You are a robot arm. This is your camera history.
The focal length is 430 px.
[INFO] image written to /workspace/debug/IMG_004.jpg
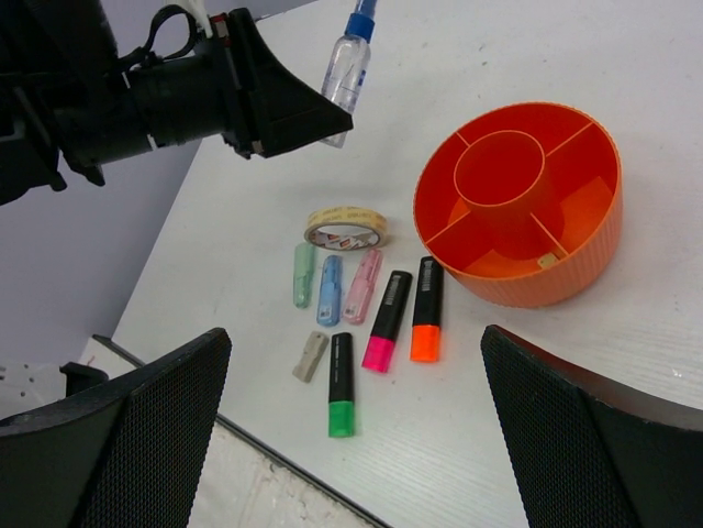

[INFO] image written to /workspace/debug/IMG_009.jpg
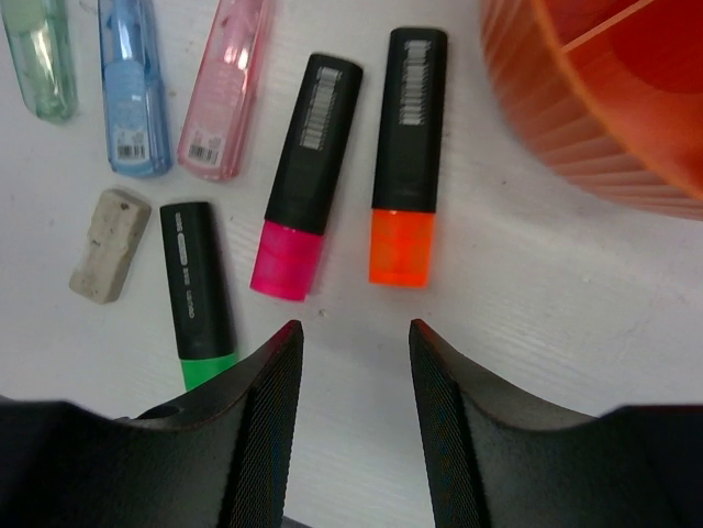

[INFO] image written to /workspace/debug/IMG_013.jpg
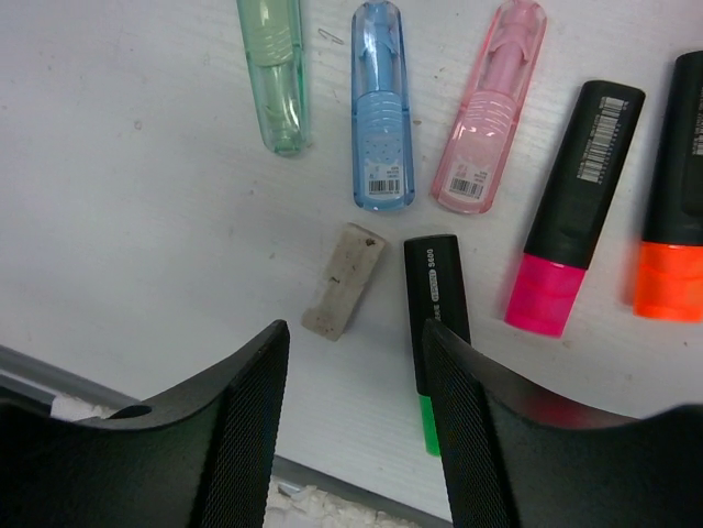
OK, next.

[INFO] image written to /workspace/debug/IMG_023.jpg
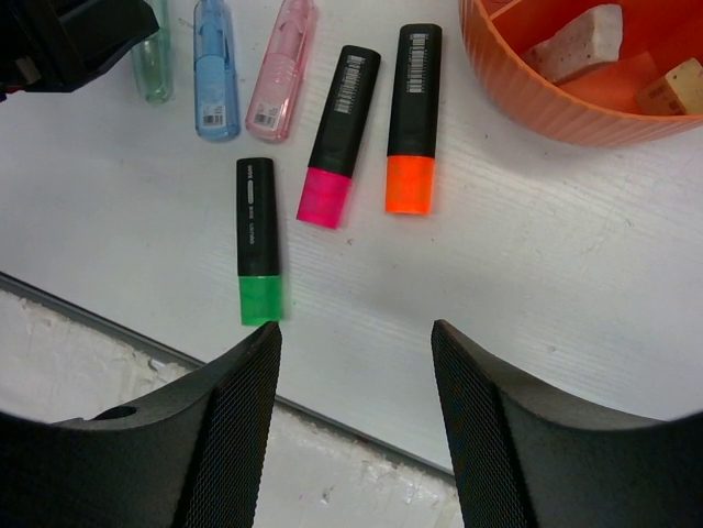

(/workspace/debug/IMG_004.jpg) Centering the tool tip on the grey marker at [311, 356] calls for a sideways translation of 53 mm left.
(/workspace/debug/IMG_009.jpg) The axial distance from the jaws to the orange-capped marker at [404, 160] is 65 mm.
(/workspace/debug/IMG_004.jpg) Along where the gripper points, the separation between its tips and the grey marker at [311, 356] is 152 mm.
